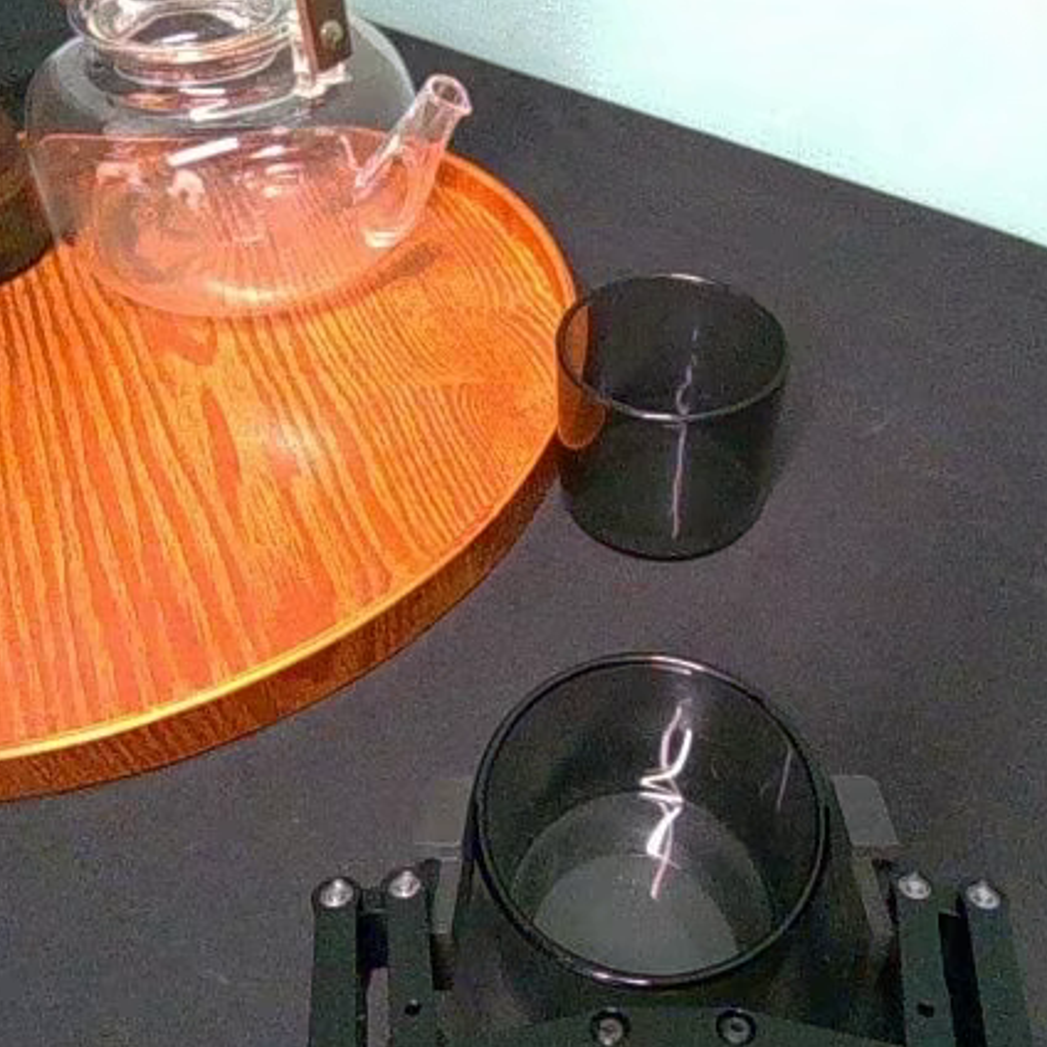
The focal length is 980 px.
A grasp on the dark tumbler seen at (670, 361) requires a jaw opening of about 2.4 inches.
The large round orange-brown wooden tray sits 11.6 inches from the camera.
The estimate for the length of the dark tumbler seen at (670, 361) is 3.4 inches.
